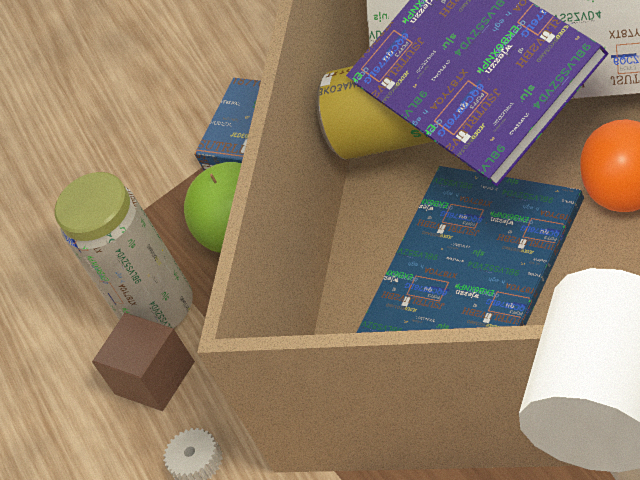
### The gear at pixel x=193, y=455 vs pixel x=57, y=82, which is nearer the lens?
the gear at pixel x=193, y=455

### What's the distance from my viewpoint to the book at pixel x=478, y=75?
1.84 meters

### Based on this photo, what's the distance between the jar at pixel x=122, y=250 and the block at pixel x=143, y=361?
0.09 meters

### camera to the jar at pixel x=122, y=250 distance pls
1.90 meters

